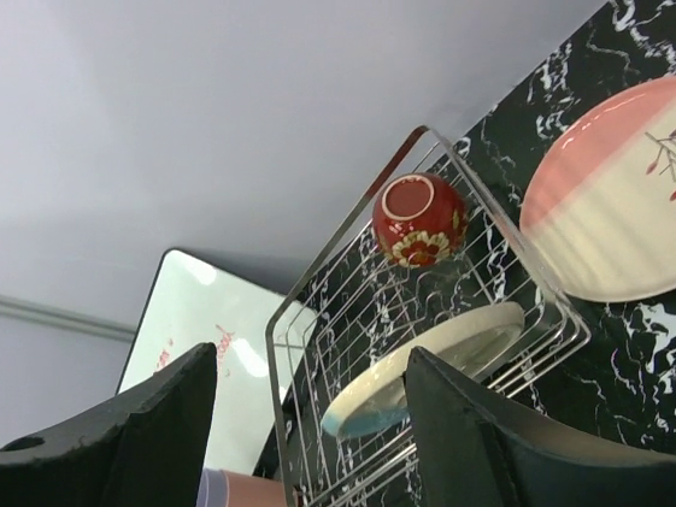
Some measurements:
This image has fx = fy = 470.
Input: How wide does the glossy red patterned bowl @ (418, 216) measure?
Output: About 10.7 centimetres, judging by the image.
